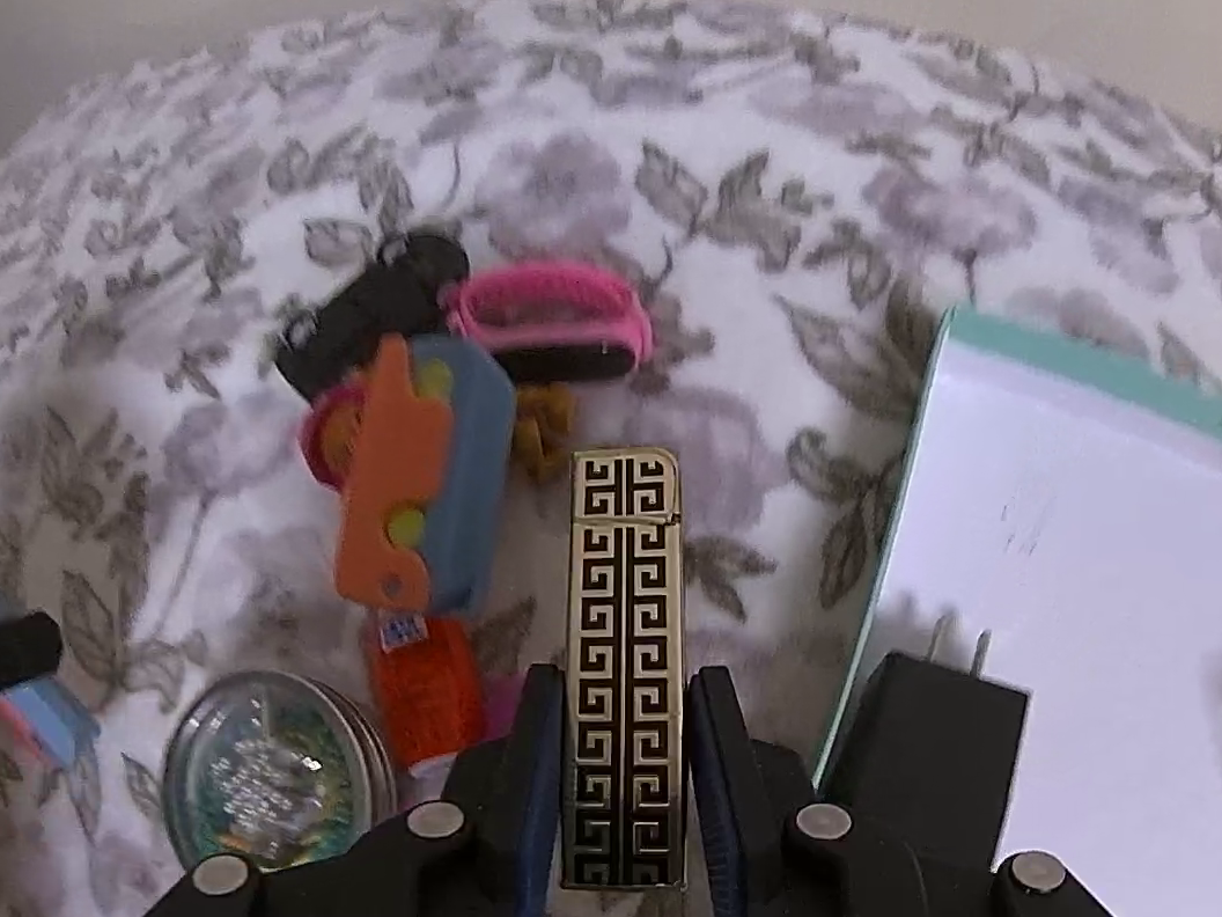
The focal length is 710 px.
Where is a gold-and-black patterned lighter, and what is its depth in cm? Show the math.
Position in the image: (621, 787)
Opposite edges: (566, 667), (681, 669)
Apparent span = √((681 - 566)² + (669 - 667)²) = 115 px
Physical span ≈ 1.8 cm
Distance = focal length · physical span / apparent span = 710 · 1.8 / 115 = 11.1 cm
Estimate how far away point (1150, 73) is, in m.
0.254
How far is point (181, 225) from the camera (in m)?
0.312
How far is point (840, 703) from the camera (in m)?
0.143
